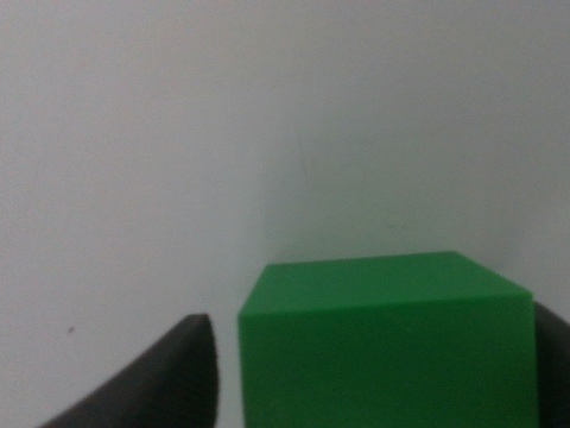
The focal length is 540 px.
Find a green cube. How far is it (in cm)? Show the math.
Pixel: (387, 339)
Endpoints: (240, 344), (533, 338)
Size in pixels = sqrt((533 - 240)^2 + (344 - 338)^2) = 293 px
Real size: about 5.6 cm
Depth = focal length * real size / size in pixels = 540 * 5.6 / 293 = 10.3 cm
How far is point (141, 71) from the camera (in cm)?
15.0
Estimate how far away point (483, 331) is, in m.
0.101
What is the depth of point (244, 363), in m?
0.099
